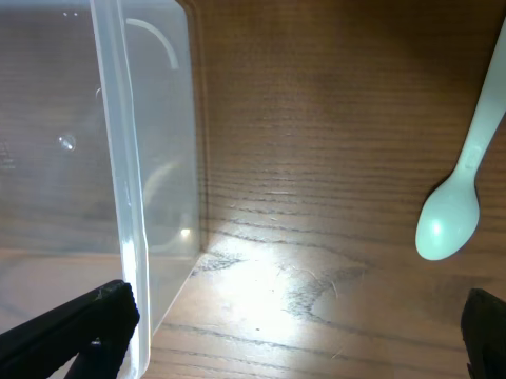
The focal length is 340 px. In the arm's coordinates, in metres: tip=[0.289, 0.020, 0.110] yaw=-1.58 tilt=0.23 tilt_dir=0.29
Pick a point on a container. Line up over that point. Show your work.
Container: pixel (80, 198)
Where the gripper would land: (308, 202)
Gap right in the picture ≈ -0.153 m
Gap up in the picture ≈ -0.001 m
Picture right, in the arm's axes = (cos(yaw), sin(yaw)) = (cos(-1.58), sin(-1.58)) = (-0.009, -1.000)
Picture up, in the arm's axes = (-sin(yaw), cos(yaw)) = (1.000, -0.009)
Move = gap right · picture right + gap up · picture up = -0.153 · (-0.009, -1.000) + (-0.001) · (1.000, -0.009) = (0.000, 0.153) m
Target = tip + move = (0.289, 0.020) + (0.000, 0.153) = (0.289, 0.173) m
Length of the move = √(0.000² + 0.153²) = 0.153 m
Lined up to begin with (within 0.02 m)? 0.153 ≥ 0.02, so no
